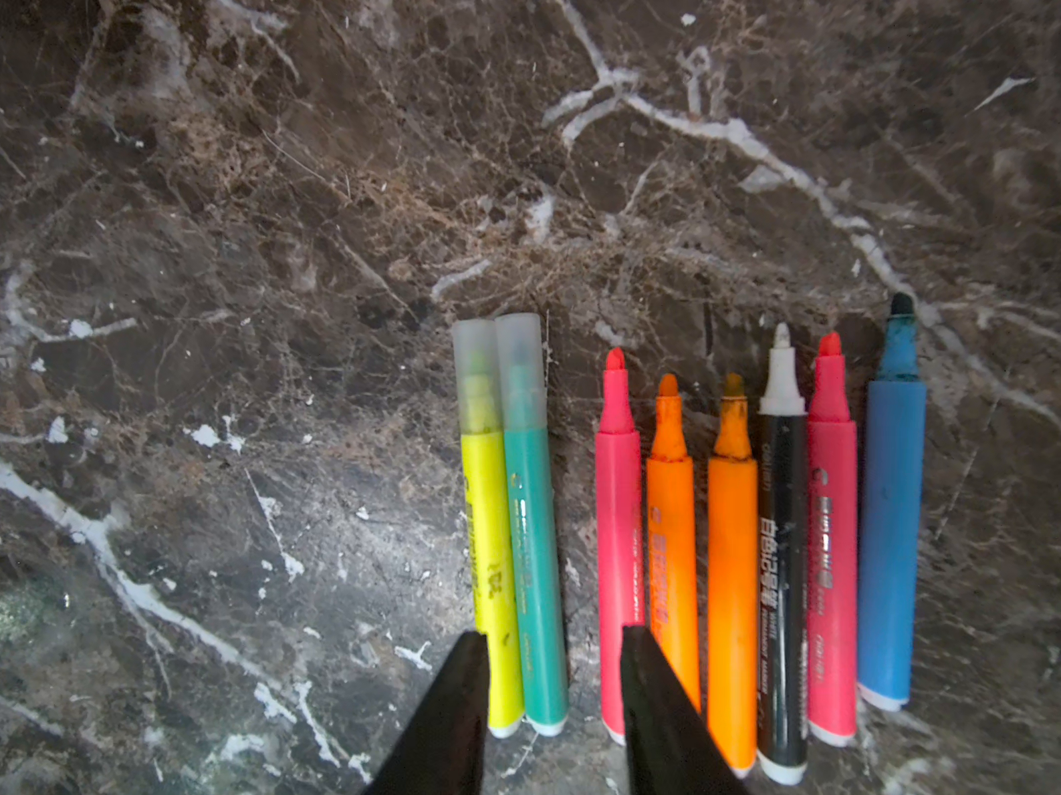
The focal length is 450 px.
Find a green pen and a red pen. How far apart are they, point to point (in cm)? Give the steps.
Green pen: at (517, 329), depth: about 14.6 cm
Red pen: at (834, 443), depth: about 13.9 cm
Offset across the image: about 10.4 cm
Depth offset = 14.6 - 13.9 = 0.7 cm
Total distance = sqrt(offset across the image^2 + depth offset^2) = sqrt(10.4^2 + 0.7^2) = 10.4 cm
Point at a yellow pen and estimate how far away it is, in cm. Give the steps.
Position in the image: (473, 332)
Edge pixels: (473, 320), (507, 736)
Apparent size = sqrt((507 - 473)^2 + (736 - 320)^2) = 417 px
Actual size: about 13.3 cm
Distance from the camera = focal length * actual size / apparent size = 450 * 13.3 / 417 = 14.4 cm
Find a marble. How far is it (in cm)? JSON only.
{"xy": [228, 196], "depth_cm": 16.6}
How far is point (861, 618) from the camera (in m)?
0.145
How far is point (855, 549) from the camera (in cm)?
14.2
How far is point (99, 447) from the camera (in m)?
0.175
